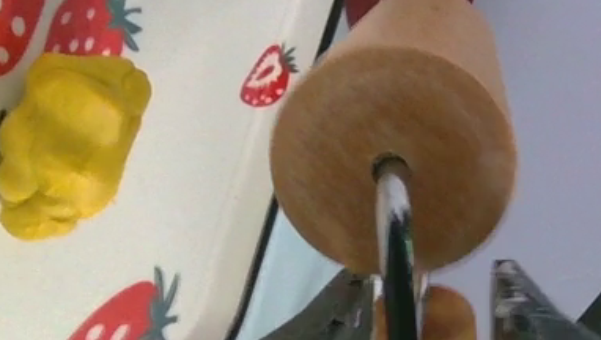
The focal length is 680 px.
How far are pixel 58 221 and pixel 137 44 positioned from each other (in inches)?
2.84

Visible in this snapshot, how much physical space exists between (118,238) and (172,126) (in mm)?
47

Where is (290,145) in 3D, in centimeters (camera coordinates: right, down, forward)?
(-0.1, -0.4, 12.5)

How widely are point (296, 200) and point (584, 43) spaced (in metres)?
0.698

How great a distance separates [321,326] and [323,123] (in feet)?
0.117

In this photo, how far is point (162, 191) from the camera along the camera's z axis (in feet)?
0.943

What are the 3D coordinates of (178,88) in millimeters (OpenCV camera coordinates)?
(-45, -31, 277)

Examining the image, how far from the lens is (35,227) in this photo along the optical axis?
204mm

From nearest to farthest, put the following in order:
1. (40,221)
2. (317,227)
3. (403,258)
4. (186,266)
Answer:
(403,258), (317,227), (40,221), (186,266)

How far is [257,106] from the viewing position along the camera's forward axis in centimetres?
34.2

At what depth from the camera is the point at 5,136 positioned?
0.197 m

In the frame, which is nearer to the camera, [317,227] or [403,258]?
[403,258]

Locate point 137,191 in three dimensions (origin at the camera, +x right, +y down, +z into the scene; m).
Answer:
(-0.059, 0.008, 0.273)

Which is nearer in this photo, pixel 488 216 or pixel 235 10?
pixel 488 216

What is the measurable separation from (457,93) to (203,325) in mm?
261

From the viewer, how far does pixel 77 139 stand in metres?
0.197

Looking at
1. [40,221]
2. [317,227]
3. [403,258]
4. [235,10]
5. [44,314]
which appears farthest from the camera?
[235,10]

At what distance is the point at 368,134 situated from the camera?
0.121 m

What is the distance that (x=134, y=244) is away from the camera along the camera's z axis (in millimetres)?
281

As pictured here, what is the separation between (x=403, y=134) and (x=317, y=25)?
248mm

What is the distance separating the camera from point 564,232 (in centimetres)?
73.0

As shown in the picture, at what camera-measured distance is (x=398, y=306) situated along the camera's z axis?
0.106 meters

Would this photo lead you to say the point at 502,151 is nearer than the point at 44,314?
Yes
